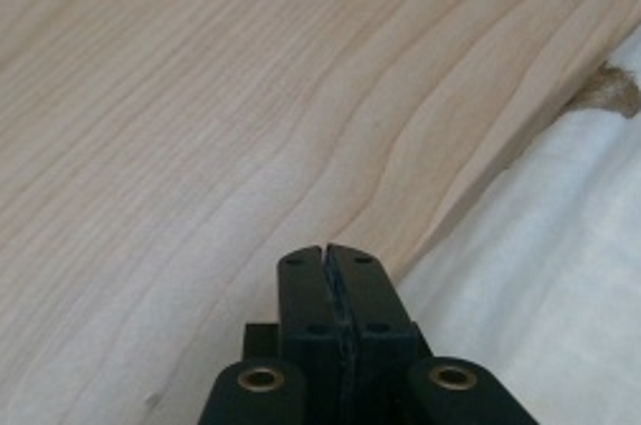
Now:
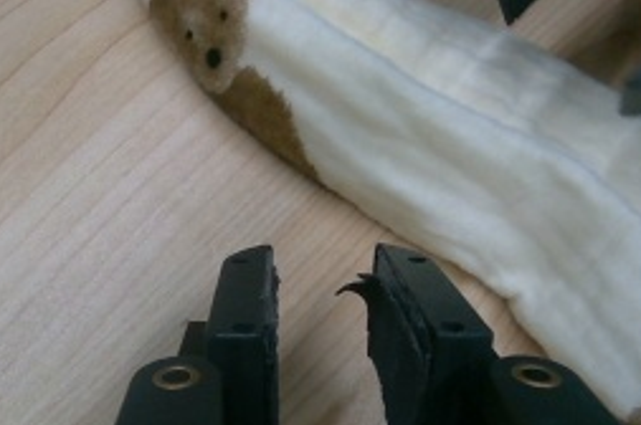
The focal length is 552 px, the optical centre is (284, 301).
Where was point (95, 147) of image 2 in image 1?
hidden
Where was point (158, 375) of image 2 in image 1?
on the gripper
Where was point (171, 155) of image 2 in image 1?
hidden
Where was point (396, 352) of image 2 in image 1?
on the gripper
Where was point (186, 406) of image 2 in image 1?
on the gripper
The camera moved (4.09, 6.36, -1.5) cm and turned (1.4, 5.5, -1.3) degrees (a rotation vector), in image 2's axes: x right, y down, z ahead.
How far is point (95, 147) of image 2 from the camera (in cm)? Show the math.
In image 1: hidden, so can't triangulate
Depth ≈ 13.6 cm
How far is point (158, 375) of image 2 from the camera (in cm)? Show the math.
In image 1: it moves with the camera, so can't triangulate
Depth ≈ 7.4 cm
